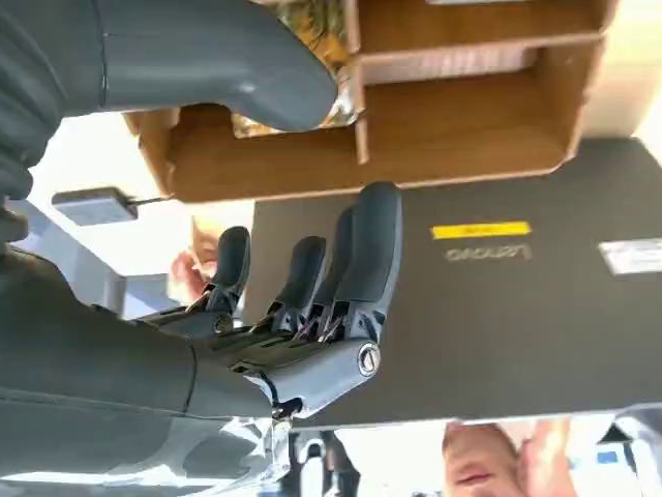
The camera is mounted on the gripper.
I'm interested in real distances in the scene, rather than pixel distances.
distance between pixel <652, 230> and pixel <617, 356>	0.129 m.
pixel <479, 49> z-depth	0.182 m.
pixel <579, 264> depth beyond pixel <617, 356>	0.051 m.
